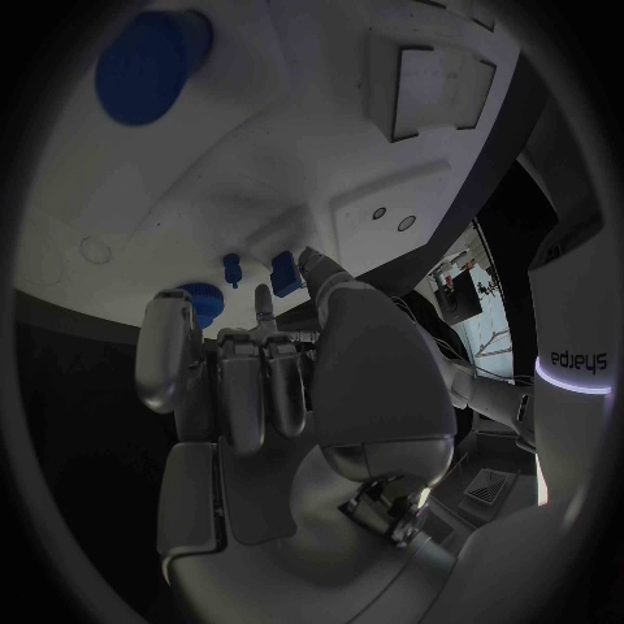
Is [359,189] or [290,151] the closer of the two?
[290,151]

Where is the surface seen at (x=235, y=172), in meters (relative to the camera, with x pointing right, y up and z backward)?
(-0.038, 0.058, -0.075)

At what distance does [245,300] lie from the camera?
20.5 cm

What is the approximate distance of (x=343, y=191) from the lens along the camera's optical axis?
115 millimetres

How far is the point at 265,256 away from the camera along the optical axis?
0.451 ft

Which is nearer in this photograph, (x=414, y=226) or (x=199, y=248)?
(x=199, y=248)

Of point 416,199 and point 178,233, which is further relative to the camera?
point 416,199

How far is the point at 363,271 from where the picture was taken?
10.00 inches

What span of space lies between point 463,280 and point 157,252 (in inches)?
74.52

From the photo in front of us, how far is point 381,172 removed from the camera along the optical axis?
0.107 m

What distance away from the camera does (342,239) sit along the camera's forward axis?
15.8cm

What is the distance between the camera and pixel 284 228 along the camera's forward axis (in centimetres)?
11.8

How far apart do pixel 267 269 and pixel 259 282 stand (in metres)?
0.020

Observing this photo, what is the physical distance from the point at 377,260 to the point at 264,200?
0.188 m

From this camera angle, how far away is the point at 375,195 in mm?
118

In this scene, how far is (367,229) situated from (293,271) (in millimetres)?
80

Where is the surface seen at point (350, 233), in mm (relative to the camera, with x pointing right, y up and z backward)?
(39, 58, -153)

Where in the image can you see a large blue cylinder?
(152,66)
